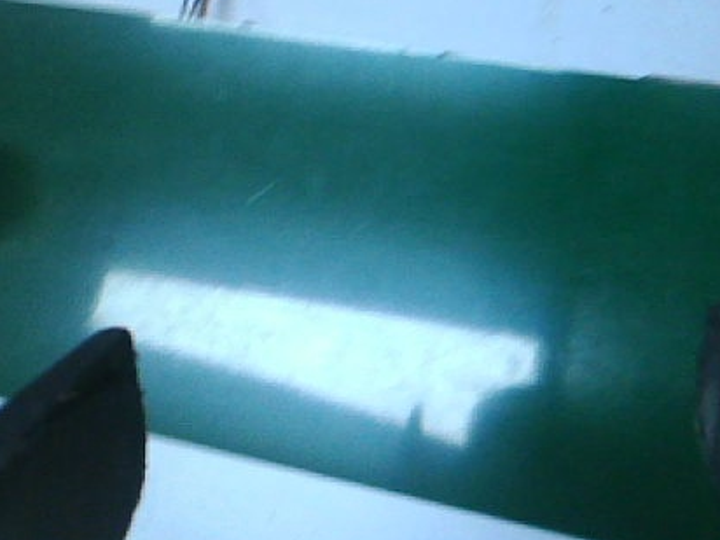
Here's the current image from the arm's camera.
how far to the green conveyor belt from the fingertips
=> 15.9cm
